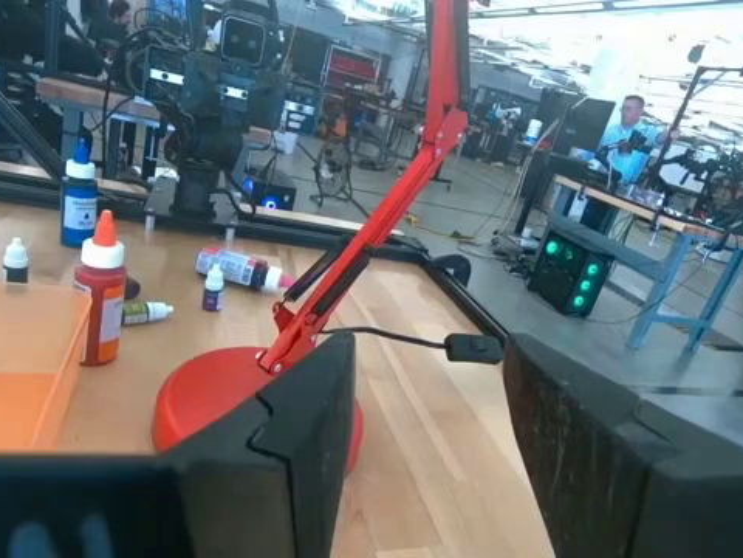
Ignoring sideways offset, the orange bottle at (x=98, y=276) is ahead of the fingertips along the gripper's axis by 24 centimetres.
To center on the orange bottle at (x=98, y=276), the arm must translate left.
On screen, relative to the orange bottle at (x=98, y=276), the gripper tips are lower.
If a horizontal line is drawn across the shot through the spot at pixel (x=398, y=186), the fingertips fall below it.
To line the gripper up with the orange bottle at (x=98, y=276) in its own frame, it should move 21 centimetres to the left and 7 centimetres down.
